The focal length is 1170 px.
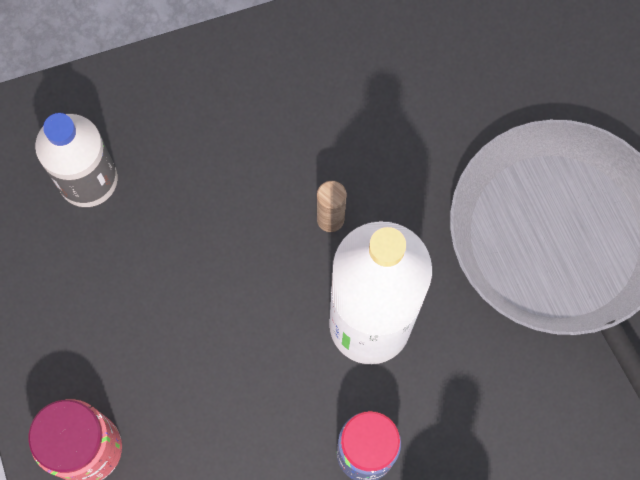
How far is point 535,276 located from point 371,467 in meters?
0.307

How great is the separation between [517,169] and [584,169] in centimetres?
7.5

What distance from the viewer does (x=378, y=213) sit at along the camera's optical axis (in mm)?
1292

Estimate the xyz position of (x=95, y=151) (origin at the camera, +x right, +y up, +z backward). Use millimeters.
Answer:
(-230, 91, -1192)

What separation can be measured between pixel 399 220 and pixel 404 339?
0.536 feet

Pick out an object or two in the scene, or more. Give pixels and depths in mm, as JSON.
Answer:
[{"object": "bottle", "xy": [377, 290], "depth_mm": 997}, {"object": "jar", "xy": [74, 441], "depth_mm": 1103}]

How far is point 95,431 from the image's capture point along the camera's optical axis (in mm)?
1106

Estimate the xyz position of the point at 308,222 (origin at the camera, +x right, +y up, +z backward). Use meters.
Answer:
(-0.013, 0.019, -1.289)

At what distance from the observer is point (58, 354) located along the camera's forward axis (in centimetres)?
124.6

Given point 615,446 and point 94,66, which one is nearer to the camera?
point 615,446

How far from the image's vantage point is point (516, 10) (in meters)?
1.362

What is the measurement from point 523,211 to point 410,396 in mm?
242

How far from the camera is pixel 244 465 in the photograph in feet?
3.984

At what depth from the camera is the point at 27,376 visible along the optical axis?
1.239 metres

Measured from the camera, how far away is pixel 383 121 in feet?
4.339

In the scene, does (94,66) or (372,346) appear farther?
(94,66)

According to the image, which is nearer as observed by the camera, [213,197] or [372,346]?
[372,346]

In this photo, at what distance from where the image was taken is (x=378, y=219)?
1.290 metres
